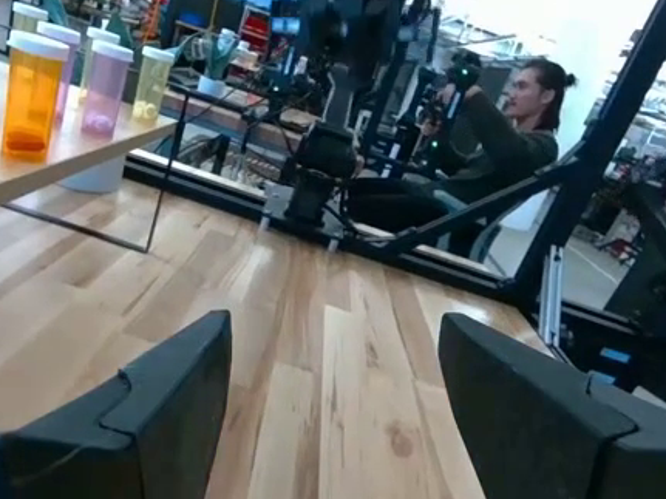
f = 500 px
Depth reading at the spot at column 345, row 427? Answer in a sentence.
The camera is 39.2 centimeters from the spot at column 345, row 427.
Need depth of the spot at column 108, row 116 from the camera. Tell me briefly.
Around 35.2 centimeters.
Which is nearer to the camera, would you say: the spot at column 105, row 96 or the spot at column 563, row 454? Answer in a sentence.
The spot at column 563, row 454 sits closer.
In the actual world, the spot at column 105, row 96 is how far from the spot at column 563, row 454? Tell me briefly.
Estimated: 36.6 centimeters.
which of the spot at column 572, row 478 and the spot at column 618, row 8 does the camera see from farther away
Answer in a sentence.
The spot at column 618, row 8 sits farther back.
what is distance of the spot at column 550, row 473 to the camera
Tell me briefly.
Somewhere near 7.2 centimeters.
